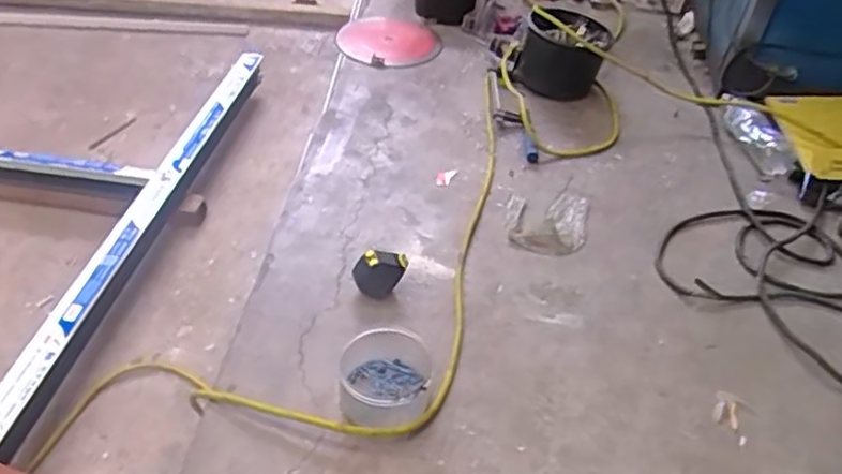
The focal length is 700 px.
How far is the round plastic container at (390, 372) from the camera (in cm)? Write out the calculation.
Endpoints: (339, 369), (431, 368)
Actual size ≈ 11.0 cm
Size in the image = √((431 - 339)² + (369 - 368)²) = 92 px
Distance from the camera = focal length · actual size / size in the image = 700 · 11.0 / 92 = 83.7 cm
